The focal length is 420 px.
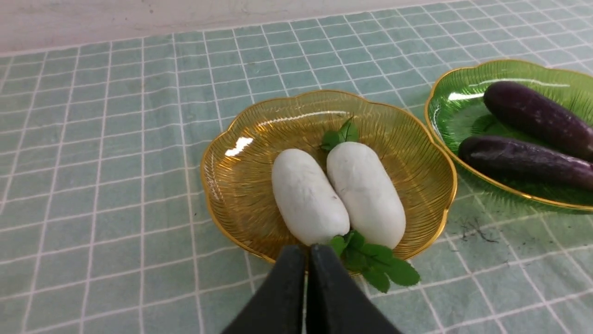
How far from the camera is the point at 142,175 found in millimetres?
460

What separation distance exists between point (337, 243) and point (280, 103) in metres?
0.210

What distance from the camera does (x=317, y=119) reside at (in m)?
0.482

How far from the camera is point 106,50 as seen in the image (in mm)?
636

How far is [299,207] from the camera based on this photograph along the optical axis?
14.13 inches

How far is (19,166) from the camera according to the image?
0.470 meters

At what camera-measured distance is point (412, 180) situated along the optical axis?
443mm

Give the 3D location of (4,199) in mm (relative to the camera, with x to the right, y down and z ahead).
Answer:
(-307, 28, 438)

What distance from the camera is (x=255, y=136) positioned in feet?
1.530

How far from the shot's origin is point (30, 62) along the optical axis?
615mm

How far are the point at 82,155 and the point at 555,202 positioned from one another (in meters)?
0.496

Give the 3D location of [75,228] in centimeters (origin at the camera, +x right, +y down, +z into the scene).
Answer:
(-21.9, 5.5, 41.2)

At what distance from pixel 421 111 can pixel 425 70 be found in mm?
98

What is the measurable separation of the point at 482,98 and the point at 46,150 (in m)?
0.527

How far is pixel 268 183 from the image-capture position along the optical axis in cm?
44.7

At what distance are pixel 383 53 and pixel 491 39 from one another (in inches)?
7.03

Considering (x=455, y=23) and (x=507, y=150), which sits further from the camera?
(x=455, y=23)

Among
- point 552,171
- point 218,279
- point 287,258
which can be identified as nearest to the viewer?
point 287,258

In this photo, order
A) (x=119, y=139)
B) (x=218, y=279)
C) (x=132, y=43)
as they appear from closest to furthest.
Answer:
(x=218, y=279) → (x=119, y=139) → (x=132, y=43)

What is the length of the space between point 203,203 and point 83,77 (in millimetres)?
303

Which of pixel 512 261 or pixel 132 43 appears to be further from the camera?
pixel 132 43

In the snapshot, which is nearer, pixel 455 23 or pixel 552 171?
pixel 552 171

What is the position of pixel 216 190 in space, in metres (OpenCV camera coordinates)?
(-0.080, 0.018, 0.408)
